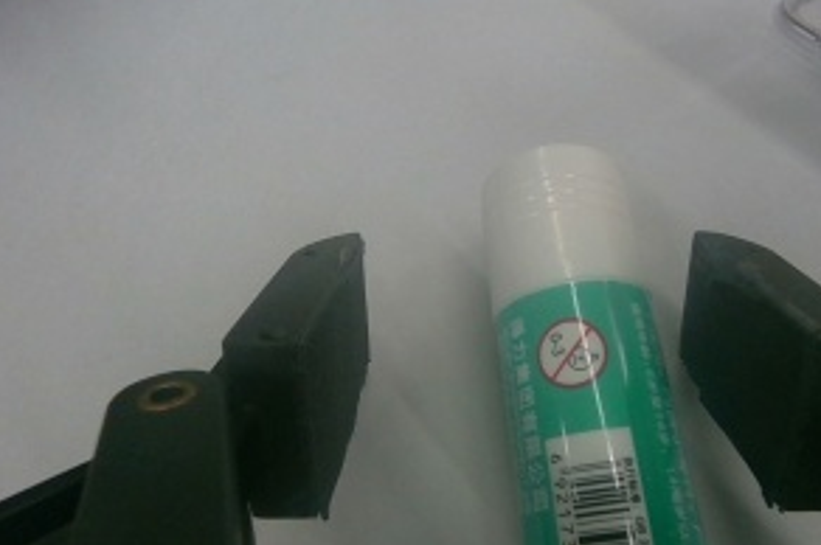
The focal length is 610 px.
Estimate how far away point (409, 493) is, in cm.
10.3
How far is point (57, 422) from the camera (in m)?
0.114
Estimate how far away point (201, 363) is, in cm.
11.6
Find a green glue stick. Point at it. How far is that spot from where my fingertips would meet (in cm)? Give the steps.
Where the fingertips would meet: pixel (530, 330), depth ≈ 11.2 cm
Green glue stick: pixel (614, 535), depth ≈ 7.5 cm
Forward = object depth - fingertip depth = 7.5 - 11.2 = -3.7 cm
Right of the fingertips ≈ 0.7 cm
Down from the fingertips ≈ 2.3 cm
Straight-line distance = √(forward² + right² + down²) = √((-3.7)² + 0.7² + 2.3²) = 4.4 cm
